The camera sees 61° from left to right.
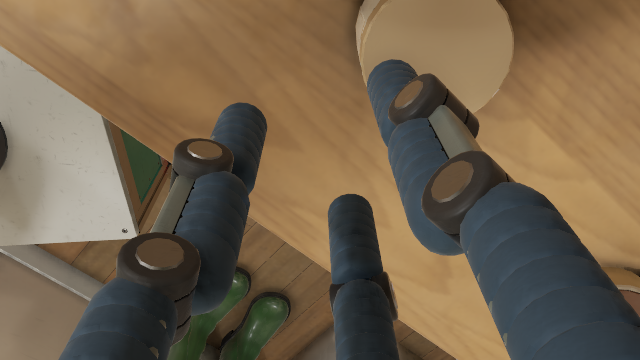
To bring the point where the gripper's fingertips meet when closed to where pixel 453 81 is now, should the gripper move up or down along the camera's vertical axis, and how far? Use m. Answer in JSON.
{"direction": "up", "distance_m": 0.040}

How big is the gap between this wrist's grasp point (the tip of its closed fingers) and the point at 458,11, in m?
0.110

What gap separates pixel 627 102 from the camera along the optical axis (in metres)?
0.308

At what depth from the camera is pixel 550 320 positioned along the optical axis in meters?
0.062

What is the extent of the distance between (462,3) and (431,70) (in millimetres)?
31

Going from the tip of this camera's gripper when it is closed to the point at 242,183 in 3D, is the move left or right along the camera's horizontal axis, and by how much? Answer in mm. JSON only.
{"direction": "left", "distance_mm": 22}

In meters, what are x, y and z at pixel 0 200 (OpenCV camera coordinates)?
(-0.582, 0.037, 0.983)

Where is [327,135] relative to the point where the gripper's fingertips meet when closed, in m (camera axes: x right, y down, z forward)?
(0.002, -0.020, 0.152)

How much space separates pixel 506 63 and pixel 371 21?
0.065m

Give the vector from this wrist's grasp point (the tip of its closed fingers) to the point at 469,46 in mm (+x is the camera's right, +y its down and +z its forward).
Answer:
(64, -54, 74)

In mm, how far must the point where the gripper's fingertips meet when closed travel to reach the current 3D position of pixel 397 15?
98

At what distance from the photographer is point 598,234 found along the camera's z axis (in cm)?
35.5

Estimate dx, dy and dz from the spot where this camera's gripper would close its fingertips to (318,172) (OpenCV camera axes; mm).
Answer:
(-4, 1, 165)

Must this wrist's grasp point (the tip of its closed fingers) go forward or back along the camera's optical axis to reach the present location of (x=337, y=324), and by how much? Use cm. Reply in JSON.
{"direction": "back", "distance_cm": 2.5}

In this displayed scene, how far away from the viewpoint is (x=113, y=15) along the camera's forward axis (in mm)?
284

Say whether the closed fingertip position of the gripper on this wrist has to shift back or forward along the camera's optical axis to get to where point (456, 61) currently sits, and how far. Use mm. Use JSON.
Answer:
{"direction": "forward", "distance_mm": 77}

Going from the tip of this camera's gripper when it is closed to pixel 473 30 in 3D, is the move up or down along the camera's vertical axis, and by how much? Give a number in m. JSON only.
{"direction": "up", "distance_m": 0.060}

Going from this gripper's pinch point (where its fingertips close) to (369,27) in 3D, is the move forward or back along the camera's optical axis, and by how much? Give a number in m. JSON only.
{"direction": "forward", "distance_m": 0.070}

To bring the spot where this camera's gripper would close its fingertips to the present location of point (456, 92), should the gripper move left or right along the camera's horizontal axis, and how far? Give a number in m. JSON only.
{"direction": "right", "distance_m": 0.061}

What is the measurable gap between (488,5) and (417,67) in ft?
0.129
